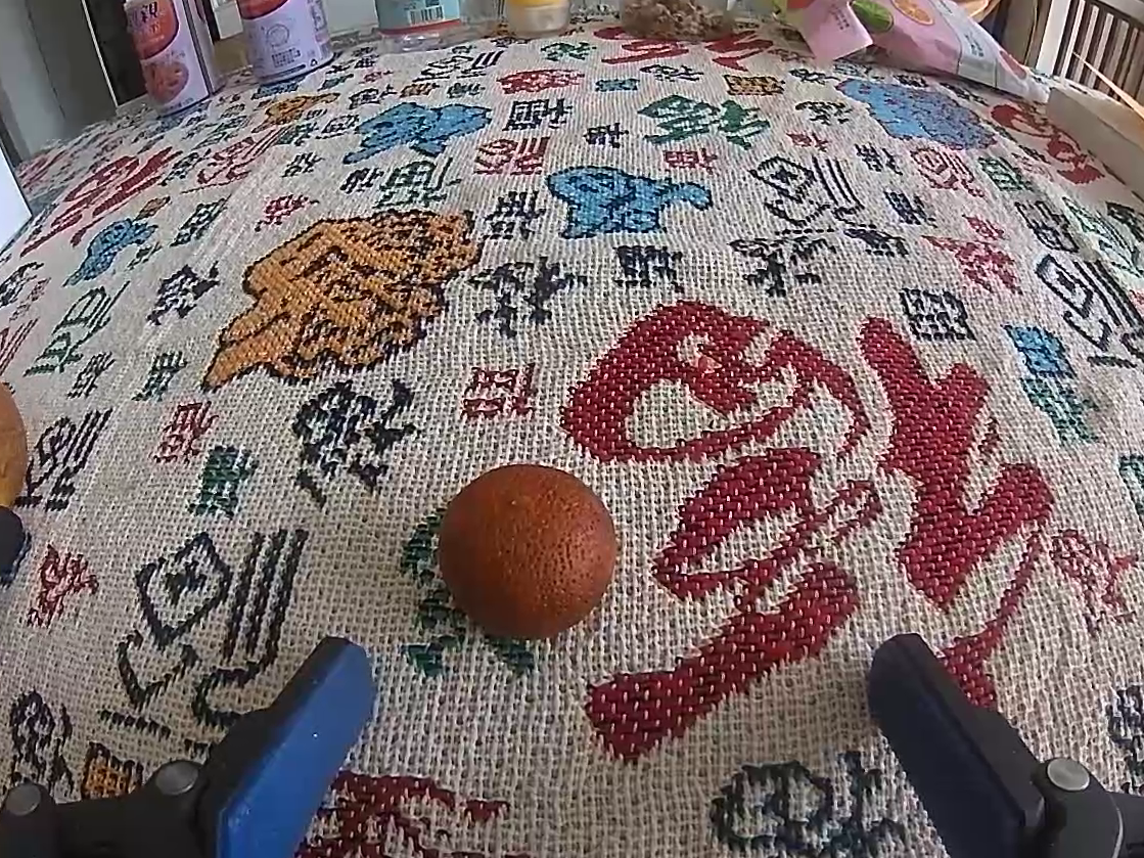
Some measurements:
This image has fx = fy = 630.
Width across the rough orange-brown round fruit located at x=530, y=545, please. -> 1.2 in
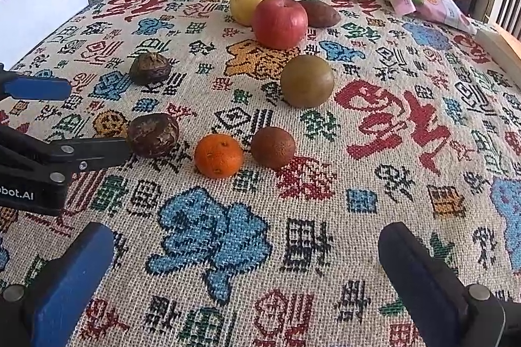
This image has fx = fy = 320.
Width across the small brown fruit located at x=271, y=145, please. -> 1.2 in
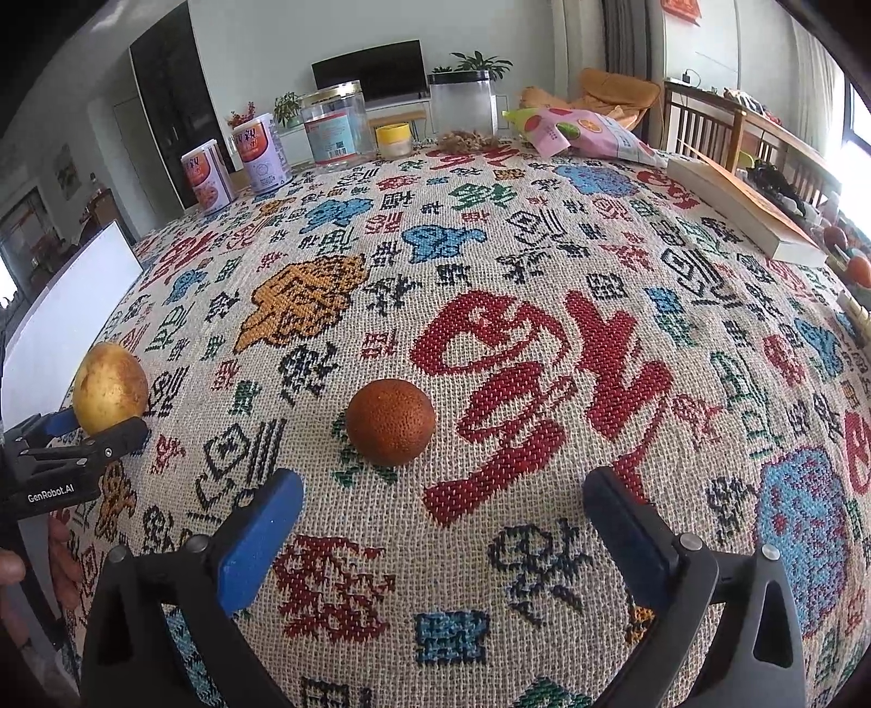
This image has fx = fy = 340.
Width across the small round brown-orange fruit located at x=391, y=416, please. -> 1.2 in
